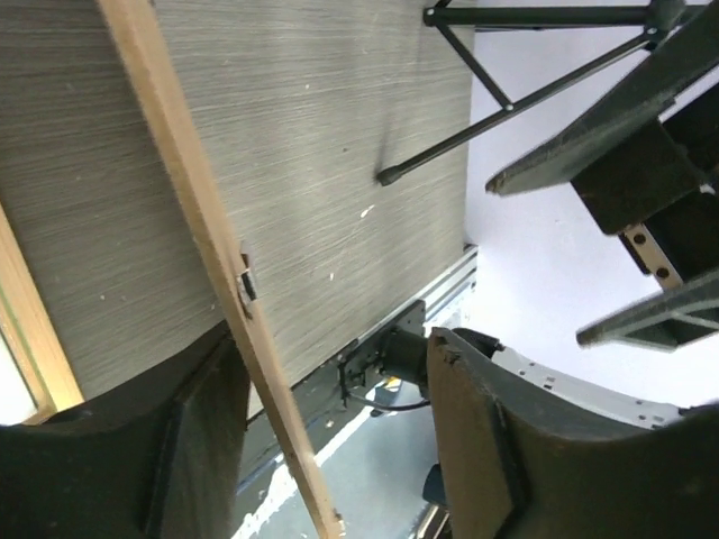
[request] Depth reading at the point at (121, 345)?
[reply] 33.3 centimetres.
[request] Who's farther from the camera here, the point at (462, 325) or the point at (410, 320)?
[reply] The point at (462, 325).
[request] Checking: how far is the point at (582, 334) from my camera right now?
[reply] 18.9 centimetres.
[request] Give the 3D distance separating the point at (582, 334) and the point at (227, 480).
[reply] 14.4 centimetres.
[request] Find the distance between the point at (485, 416) and the point at (410, 320).
[reply] 61.6 centimetres.
[request] Less than 20 centimetres between the lens and the point at (235, 199)?
[reply] No.
[request] Calculate the distance from the point at (462, 325) to the point at (235, 199).
[reply] 59.3 centimetres.
